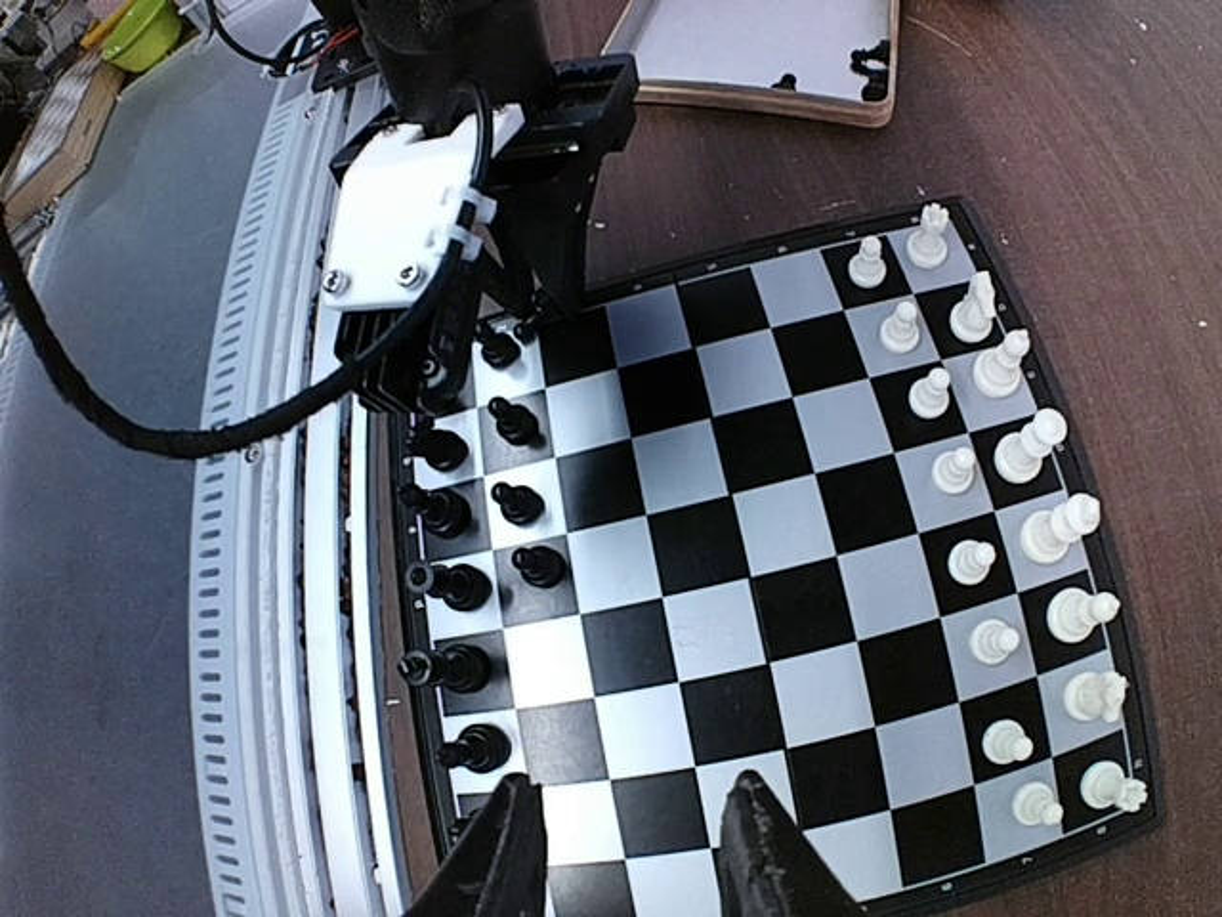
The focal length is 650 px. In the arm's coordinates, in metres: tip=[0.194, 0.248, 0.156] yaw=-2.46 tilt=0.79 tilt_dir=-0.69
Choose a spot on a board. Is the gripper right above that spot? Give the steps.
Board: at (757, 612)
Where the gripper would land: (704, 735)
Error right in the image ≈ 0.020 m
Error up in the image ≈ 0.043 m
Image right, in the arm's axes = (cos(yaw), sin(yaw)) = (cos(-2.46), sin(-2.46)) = (-0.777, -0.630)
Image up, in the arm's axes = (-sin(yaw), cos(yaw)) = (0.630, -0.777)
Move = error right × image right + error up × image up = 0.020 × (-0.777, -0.630) + 0.043 × (0.630, -0.777) = (0.012, -0.046) m
Target = tip + move = (0.194, 0.248) + (0.012, -0.046) = (0.206, 0.202) m
Length of the move = √(0.012² + (-0.046)²) = 0.048 m
Lined up (within 0.02 m)? 0.048 ≥ 0.02, so no
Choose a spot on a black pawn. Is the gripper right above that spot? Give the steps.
Black pawn: at (541, 564)
Where the gripper would land: (704, 735)
Error right in the image ≈ -0.057 m
Error up in the image ≈ 0.063 m
Image right, in the arm's axes = (cos(yaw), sin(yaw)) = (cos(-2.46), sin(-2.46)) = (-0.777, -0.630)
Image up, in the arm's axes = (-sin(yaw), cos(yaw)) = (0.630, -0.777)
Move = error right × image right + error up × image up = -0.057 × (-0.777, -0.630) + 0.063 × (0.630, -0.777) = (0.084, -0.013) m
Target = tip + move = (0.194, 0.248) + (0.084, -0.013) = (0.278, 0.235) m
Length of the move = √(0.084² + (-0.013)²) = 0.085 m
Lined up (within 0.02 m)? 0.085 ≥ 0.02, so no
